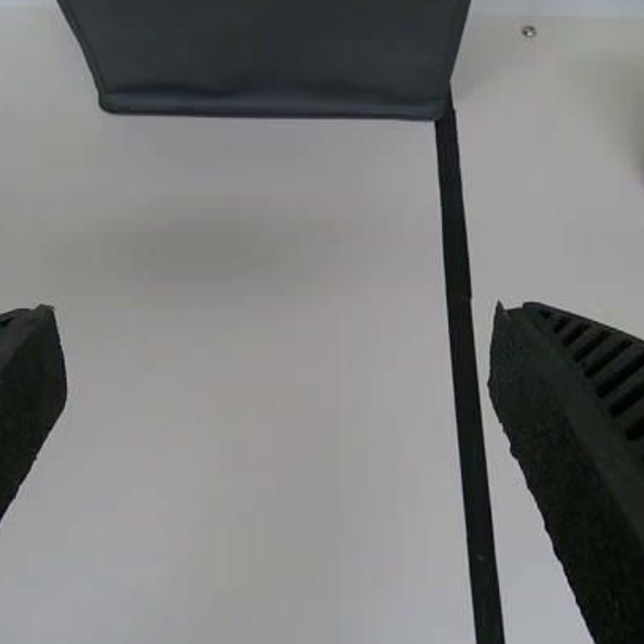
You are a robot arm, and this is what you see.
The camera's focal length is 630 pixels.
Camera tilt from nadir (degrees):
21
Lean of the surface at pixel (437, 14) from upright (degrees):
1
